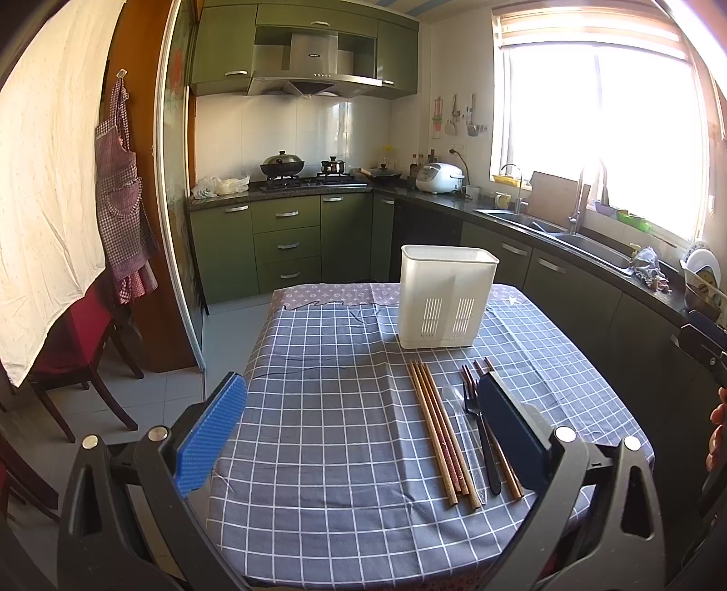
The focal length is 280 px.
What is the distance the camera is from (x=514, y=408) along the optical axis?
0.258 ft

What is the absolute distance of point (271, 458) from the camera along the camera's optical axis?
0.867 ft

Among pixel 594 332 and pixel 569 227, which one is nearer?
pixel 594 332

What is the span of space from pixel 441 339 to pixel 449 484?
0.809 feet

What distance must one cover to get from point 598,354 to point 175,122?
2.232 metres

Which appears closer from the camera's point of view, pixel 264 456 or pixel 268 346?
pixel 264 456

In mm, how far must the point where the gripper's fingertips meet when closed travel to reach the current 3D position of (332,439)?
213

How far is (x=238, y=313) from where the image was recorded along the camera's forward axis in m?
1.841

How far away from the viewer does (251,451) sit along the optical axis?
269 mm

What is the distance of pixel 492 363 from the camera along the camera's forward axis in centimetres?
41.6

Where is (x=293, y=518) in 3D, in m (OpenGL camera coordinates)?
(-0.066, -0.213, -0.202)

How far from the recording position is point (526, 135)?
1.335 metres

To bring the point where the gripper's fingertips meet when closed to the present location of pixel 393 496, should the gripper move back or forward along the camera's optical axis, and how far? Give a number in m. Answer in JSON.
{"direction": "forward", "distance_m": 0.100}

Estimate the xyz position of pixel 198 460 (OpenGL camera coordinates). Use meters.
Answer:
(-0.052, -0.052, -0.067)

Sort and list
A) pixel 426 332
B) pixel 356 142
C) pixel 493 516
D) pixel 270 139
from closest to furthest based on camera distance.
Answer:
pixel 493 516 → pixel 426 332 → pixel 270 139 → pixel 356 142

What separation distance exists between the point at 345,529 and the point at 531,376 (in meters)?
0.357

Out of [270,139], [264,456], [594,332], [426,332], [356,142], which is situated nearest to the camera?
[264,456]

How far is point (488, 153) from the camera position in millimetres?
1554

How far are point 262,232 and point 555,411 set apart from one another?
178.4 centimetres

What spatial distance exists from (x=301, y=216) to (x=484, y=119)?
1.435 metres

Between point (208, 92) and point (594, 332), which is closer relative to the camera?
point (594, 332)

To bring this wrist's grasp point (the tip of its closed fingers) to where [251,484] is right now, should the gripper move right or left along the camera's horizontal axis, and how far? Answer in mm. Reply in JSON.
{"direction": "left", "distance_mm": 116}

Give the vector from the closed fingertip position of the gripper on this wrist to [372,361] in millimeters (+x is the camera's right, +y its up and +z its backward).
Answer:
(18, -63, -292)

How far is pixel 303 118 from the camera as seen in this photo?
1922 mm

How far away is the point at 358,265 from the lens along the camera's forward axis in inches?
85.60

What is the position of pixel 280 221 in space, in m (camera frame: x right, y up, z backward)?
(-0.528, 0.502, -1.737)

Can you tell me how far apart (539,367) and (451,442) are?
233mm
